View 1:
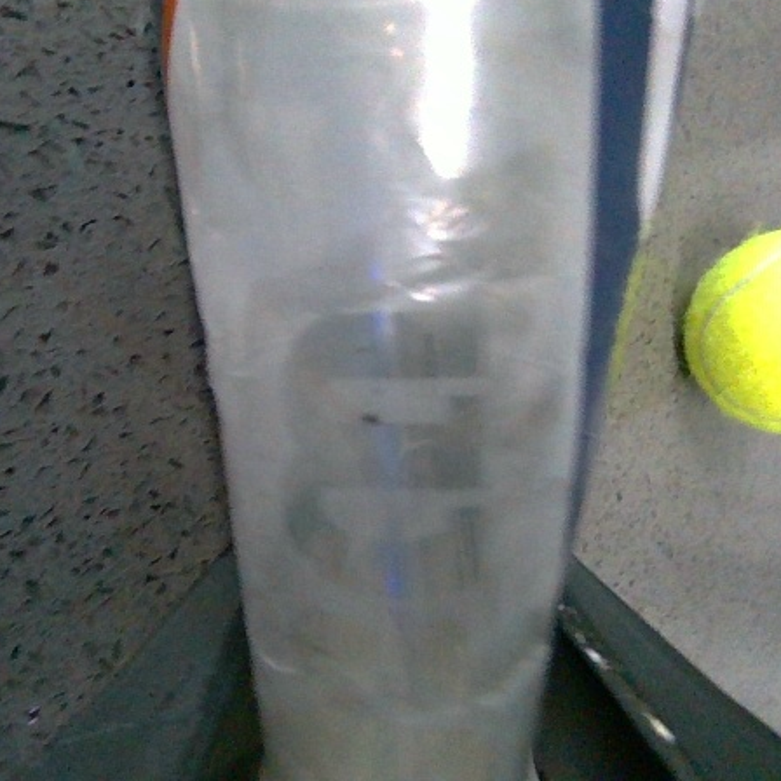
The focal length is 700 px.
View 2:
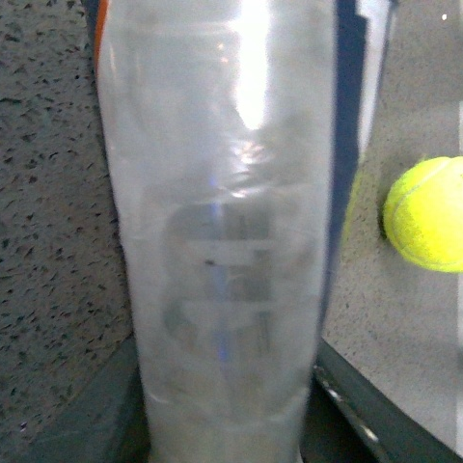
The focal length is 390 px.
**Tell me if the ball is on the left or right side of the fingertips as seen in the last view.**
Right.

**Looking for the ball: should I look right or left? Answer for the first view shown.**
Right.

